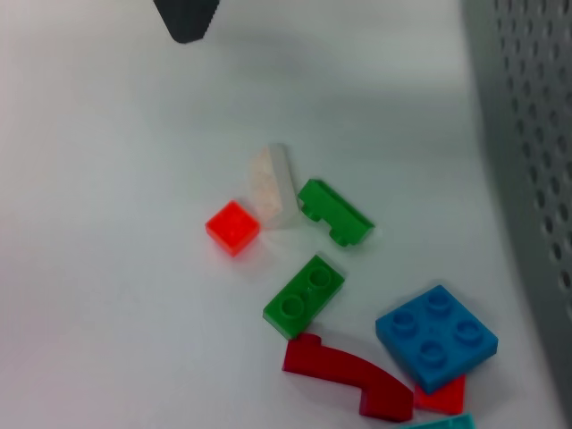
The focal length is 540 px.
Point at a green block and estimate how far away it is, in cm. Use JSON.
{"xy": [304, 295], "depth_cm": 21.0}
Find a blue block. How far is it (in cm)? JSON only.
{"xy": [436, 338], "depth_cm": 19.9}
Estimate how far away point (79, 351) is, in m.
0.205
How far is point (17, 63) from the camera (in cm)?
25.6
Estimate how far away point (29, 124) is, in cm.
24.3
